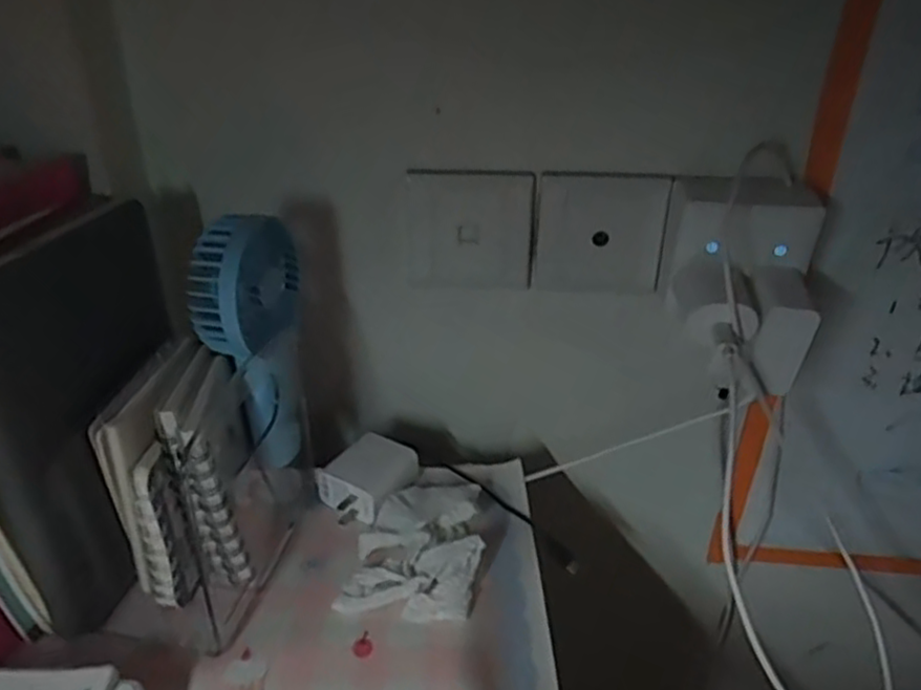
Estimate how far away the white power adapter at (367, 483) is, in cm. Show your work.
Opposite edges: (332, 507), (398, 442)
Physical size: about 6.6 cm
Size in pixels = sqrt((398 - 332)^2 + (507 - 442)^2) = 93 px
Focal length: about 740 px
Distance = focal length * physical size / size in pixels = 740 * 6.6 / 93 = 52.5 cm
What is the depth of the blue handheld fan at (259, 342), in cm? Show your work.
Opposite edges: (259, 214), (264, 467)
Physical size: about 15.6 cm
Size in pixels = sqrt((264 - 259)^2 + (467 - 214)^2) = 253 px
Distance = focal length * physical size / size in pixels = 740 * 15.6 / 253 = 45.6 cm
